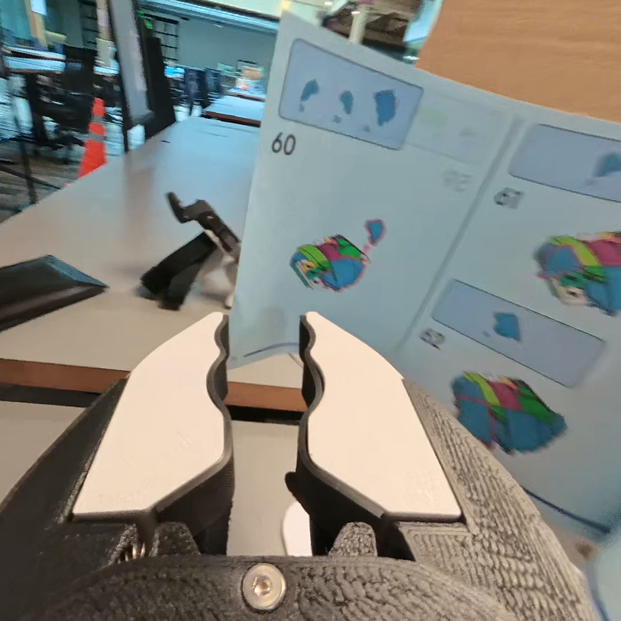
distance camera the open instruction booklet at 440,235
156 millimeters
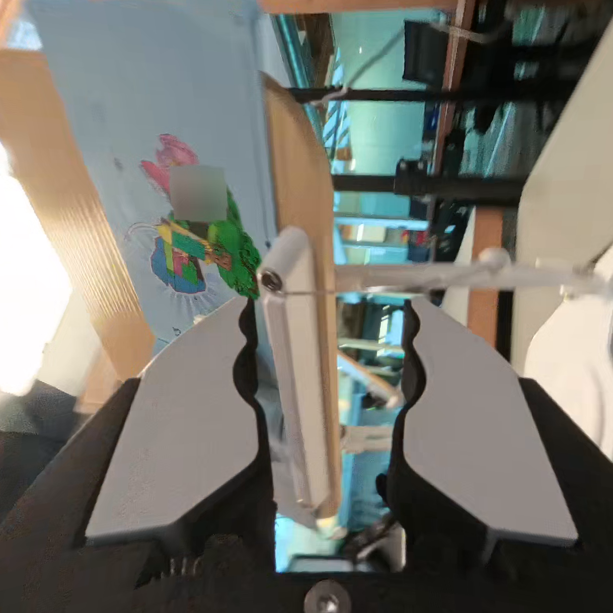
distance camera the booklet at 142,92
182 millimeters
